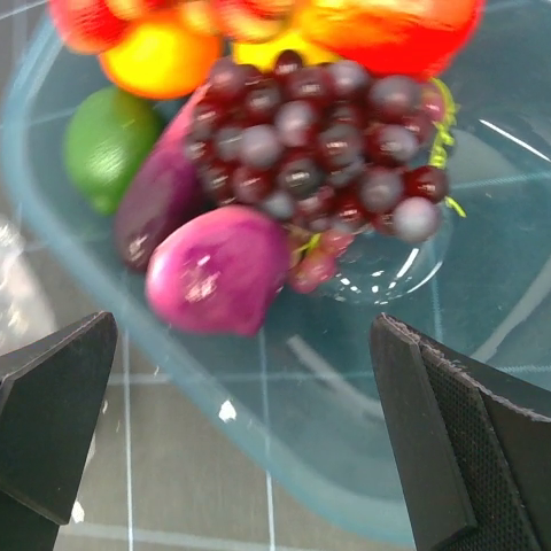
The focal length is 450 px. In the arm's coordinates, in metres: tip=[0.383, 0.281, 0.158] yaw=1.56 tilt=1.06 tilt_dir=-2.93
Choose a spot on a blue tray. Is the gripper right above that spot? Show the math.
Blue tray: pixel (518, 297)
Where the gripper would land: (327, 334)
Gap right in the picture ~ 0.107 m
Gap up in the picture ~ 0.020 m
Picture right, in the arm's axes = (cos(yaw), sin(yaw)) = (cos(1.56), sin(1.56)) = (0.011, 1.000)
Picture up, in the arm's axes = (-sin(yaw), cos(yaw)) = (-1.000, 0.011)
Move = gap right * picture right + gap up * picture up = 0.107 * (0.011, 1.000) + 0.020 * (-1.000, 0.011) = (-0.019, 0.107) m
Goal = tip + move = (0.383, 0.281) + (-0.019, 0.107) = (0.364, 0.388) m
Length of the move = sqrt((-0.019)**2 + 0.107**2) = 0.109 m
Lined up (within 0.02 m)? 0.109 >= 0.02, so no
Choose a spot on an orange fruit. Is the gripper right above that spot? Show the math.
Orange fruit: pixel (163, 60)
Where the gripper would land: (327, 334)
Gap right in the picture ~ -0.077 m
Gap up in the picture ~ 0.155 m
Picture right, in the arm's axes = (cos(yaw), sin(yaw)) = (cos(1.56), sin(1.56)) = (0.011, 1.000)
Picture up, in the arm's axes = (-sin(yaw), cos(yaw)) = (-1.000, 0.011)
Move = gap right * picture right + gap up * picture up = -0.077 * (0.011, 1.000) + 0.155 * (-1.000, 0.011) = (-0.156, -0.075) m
Goal = tip + move = (0.383, 0.281) + (-0.156, -0.075) = (0.227, 0.206) m
Length of the move = sqrt((-0.156)**2 + (-0.075)**2) = 0.173 m
Lined up (within 0.02 m)? 0.173 >= 0.02, so no
